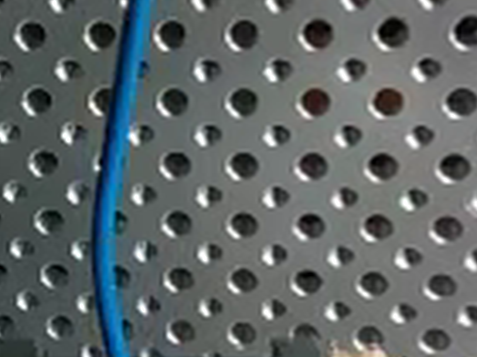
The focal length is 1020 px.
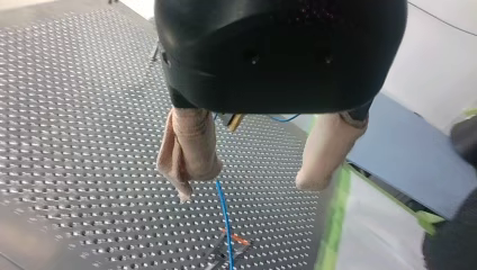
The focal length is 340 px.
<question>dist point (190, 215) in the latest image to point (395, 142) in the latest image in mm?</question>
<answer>840</answer>
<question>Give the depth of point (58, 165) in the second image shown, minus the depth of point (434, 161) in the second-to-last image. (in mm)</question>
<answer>215</answer>
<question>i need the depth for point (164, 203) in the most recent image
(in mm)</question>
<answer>568</answer>
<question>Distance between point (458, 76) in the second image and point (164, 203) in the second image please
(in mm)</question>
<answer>1359</answer>
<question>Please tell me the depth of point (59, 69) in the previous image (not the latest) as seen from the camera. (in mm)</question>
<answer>293</answer>
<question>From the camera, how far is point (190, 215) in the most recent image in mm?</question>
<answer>576</answer>
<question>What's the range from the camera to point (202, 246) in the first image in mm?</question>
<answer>316</answer>
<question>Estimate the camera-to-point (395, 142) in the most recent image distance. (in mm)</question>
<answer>1150</answer>
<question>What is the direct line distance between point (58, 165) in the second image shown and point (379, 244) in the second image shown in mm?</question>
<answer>692</answer>
